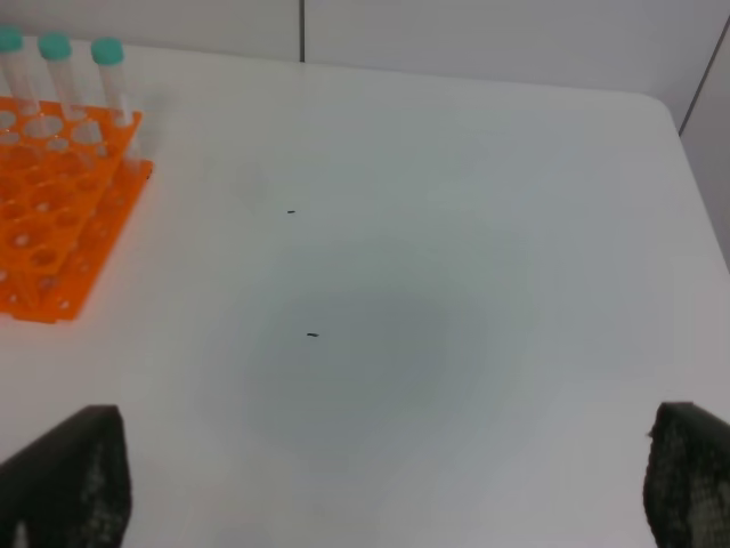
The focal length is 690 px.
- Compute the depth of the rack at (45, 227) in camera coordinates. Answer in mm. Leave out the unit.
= 470
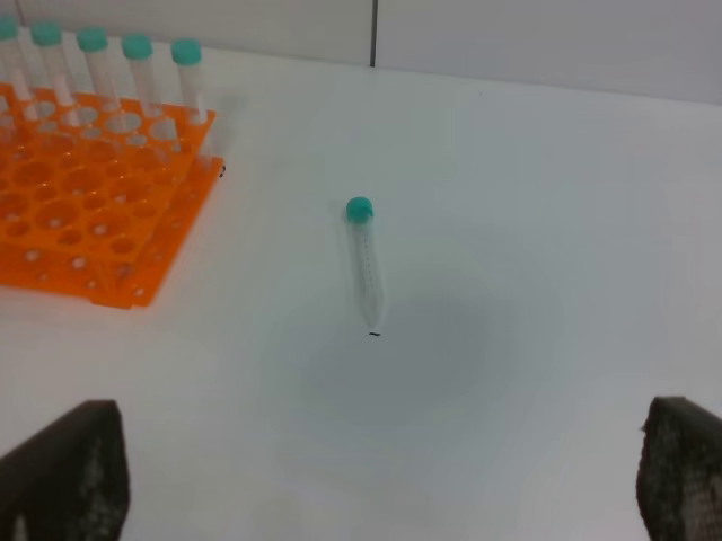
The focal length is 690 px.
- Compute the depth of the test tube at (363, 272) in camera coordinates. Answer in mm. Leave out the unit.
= 522
